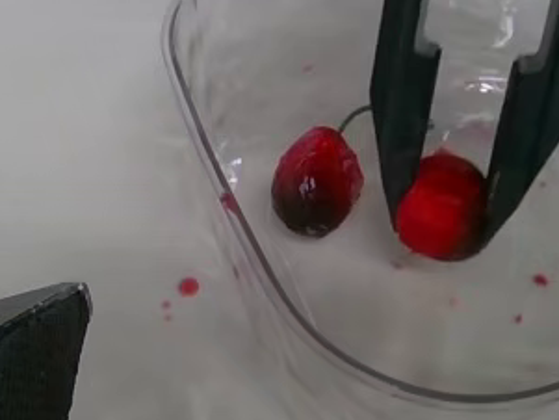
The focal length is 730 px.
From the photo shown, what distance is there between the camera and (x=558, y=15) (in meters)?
0.17

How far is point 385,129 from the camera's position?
213 millimetres

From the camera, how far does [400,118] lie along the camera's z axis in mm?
209

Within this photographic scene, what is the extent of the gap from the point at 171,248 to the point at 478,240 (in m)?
0.10

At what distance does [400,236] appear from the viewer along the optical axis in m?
0.22

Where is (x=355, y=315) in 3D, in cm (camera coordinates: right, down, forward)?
(2.4, 3.3, 22.8)

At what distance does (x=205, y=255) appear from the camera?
24.1 centimetres

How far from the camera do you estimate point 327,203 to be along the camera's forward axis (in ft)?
0.74

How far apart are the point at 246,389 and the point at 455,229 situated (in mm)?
77

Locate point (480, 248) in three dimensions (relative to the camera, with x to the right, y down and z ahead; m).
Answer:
(0.060, 0.012, 0.219)

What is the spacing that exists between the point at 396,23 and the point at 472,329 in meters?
0.10

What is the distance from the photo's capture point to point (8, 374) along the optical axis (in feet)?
0.24

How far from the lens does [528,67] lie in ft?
0.59

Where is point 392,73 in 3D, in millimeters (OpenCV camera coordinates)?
(31, -37, 202)

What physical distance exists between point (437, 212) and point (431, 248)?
1.2cm

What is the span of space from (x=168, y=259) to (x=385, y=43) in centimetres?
9.7

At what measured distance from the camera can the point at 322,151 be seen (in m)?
0.22
